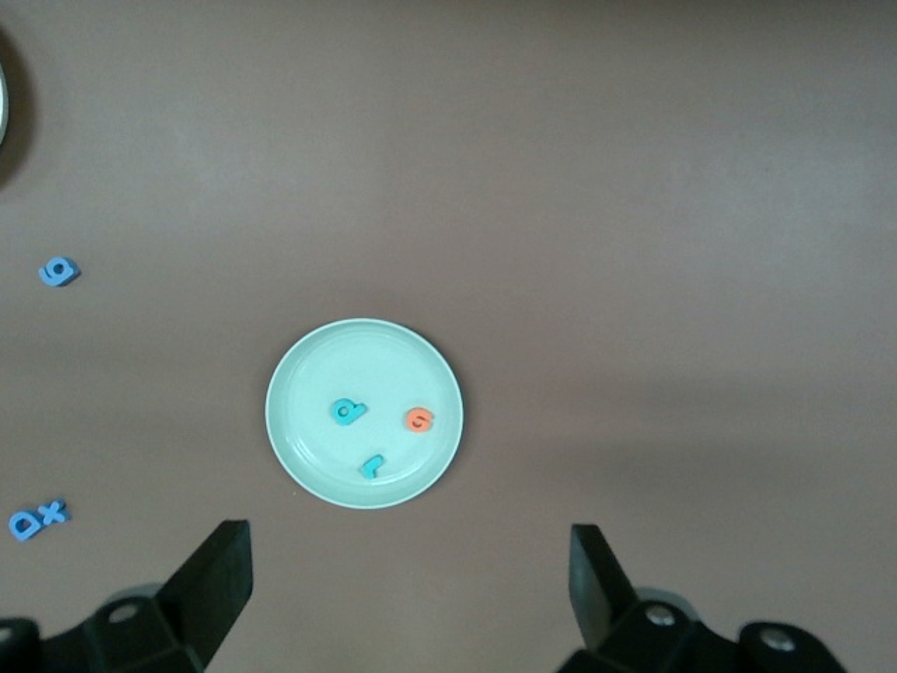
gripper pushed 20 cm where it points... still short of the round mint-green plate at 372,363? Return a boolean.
True
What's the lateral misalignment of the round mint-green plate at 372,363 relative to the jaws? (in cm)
Approximately 6.7 cm to the left.
